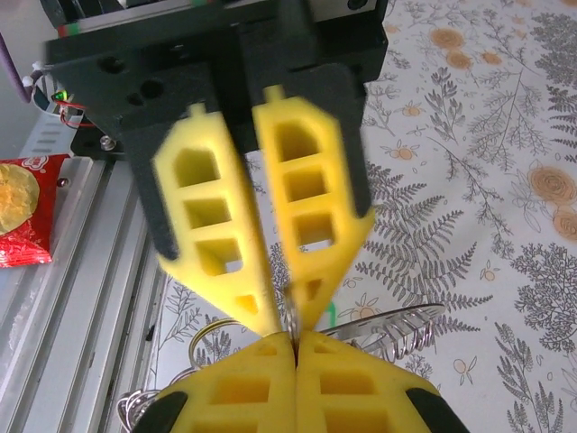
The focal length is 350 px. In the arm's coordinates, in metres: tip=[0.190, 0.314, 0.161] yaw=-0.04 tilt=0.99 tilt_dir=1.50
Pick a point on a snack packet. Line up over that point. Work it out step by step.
Snack packet: at (29, 179)
Where the gripper would land: (285, 397)
Gap right in the image ≈ -0.195 m
Gap up in the image ≈ 0.148 m
Image right, in the arm's axes = (cos(yaw), sin(yaw)) = (cos(-0.04), sin(-0.04)) = (0.999, -0.040)
Image up, in the arm's axes = (-sin(yaw), cos(yaw)) = (0.040, 0.999)
Move = gap right × image right + gap up × image up = -0.195 × (0.999, -0.040) + 0.148 × (0.040, 0.999) = (-0.189, 0.156) m
New position = tip + move = (0.190, 0.314) + (-0.189, 0.156) = (0.001, 0.470) m
Distance to move = √((-0.189)² + 0.156²) = 0.245 m
Lined up before moving (within 0.02 m)? 0.245 ≥ 0.02, so no
